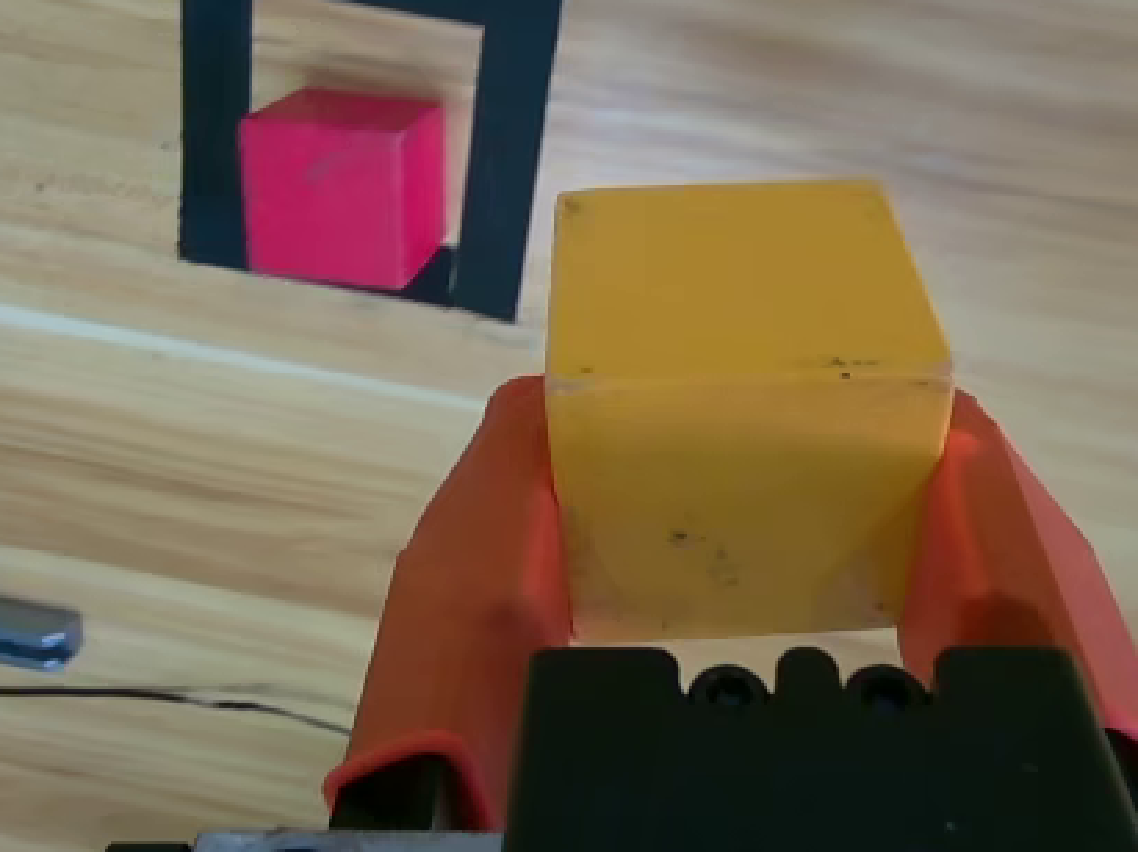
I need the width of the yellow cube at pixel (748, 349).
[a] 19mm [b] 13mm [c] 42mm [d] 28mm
c

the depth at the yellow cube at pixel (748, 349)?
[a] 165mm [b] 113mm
b

